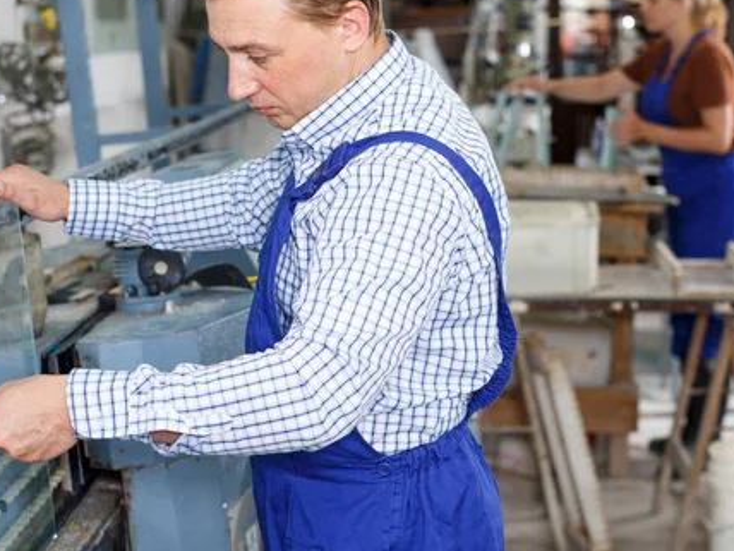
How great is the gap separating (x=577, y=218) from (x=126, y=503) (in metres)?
1.91

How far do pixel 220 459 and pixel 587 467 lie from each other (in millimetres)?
1841

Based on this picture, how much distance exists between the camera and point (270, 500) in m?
1.59

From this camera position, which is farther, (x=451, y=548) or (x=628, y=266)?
(x=628, y=266)

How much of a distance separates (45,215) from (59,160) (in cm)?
249

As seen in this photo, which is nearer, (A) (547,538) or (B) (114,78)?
(A) (547,538)

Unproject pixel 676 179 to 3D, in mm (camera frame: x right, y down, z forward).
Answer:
(981, -305, 3990)

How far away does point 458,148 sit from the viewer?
139cm

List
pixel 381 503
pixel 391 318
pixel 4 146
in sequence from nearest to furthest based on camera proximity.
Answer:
1. pixel 391 318
2. pixel 381 503
3. pixel 4 146

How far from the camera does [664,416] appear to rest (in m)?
4.21

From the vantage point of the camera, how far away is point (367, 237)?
1265 millimetres

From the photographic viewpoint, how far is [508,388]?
3.91m

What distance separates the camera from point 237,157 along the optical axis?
258 cm

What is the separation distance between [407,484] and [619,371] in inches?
103

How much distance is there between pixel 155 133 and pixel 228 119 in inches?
16.5

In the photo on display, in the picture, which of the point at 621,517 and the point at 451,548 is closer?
the point at 451,548

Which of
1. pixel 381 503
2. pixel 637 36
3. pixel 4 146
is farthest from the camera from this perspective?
pixel 637 36

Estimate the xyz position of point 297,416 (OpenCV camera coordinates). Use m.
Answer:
(-0.07, 0.14, 1.23)

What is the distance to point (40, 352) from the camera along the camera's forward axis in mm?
1744

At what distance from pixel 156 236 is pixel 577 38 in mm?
7829

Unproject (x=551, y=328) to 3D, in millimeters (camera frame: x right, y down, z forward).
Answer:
(607, 175, 4148)

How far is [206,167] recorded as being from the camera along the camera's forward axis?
236 centimetres

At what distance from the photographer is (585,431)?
13.1ft
